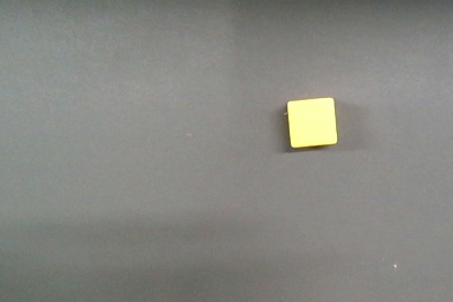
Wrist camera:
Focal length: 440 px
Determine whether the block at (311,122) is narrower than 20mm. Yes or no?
No
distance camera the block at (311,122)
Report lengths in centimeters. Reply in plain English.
The distance between the lens and the block at (311,122) is 47.2cm.
